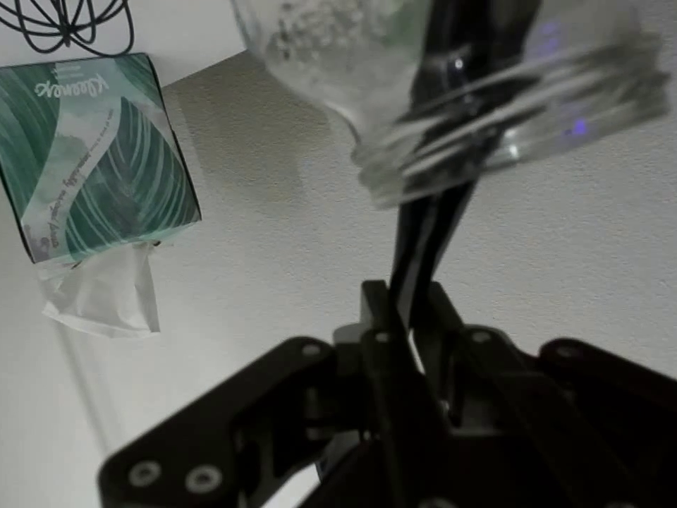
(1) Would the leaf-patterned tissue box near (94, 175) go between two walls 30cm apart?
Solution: Yes.
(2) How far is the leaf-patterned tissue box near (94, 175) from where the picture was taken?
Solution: 13.4in.
